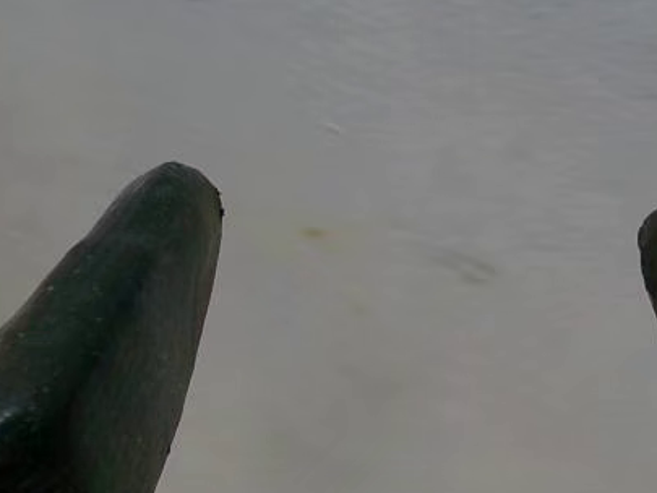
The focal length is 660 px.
The distance from the camera to the spot at pixel (317, 39) is 25.6 cm.
The scene depth at the spot at pixel (179, 94) is 30.8 cm.
The Euclidean distance from the spot at pixel (495, 282) to the spot at pixel (601, 73) measures 10.7 cm.
Between the spot at pixel (323, 39) and the spot at pixel (515, 13), the lens is nearest to the spot at pixel (515, 13).
